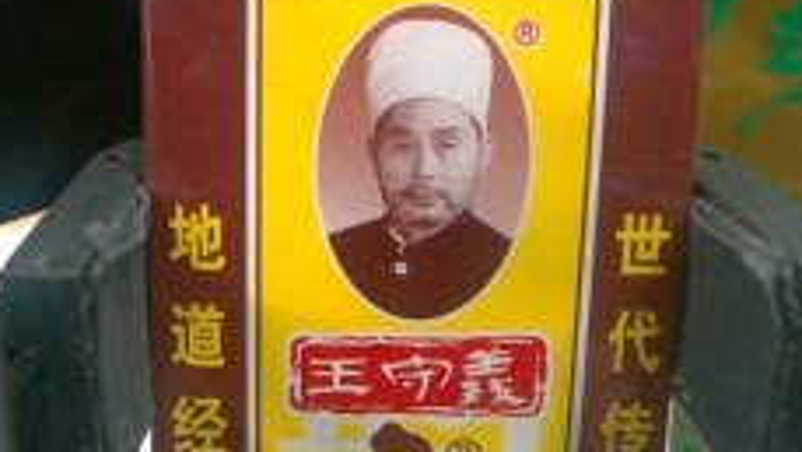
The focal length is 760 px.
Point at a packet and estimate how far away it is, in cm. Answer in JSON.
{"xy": [425, 57], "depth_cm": 8.0}
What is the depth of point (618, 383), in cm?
8.6
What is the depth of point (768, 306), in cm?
7.1
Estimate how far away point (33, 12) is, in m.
1.118
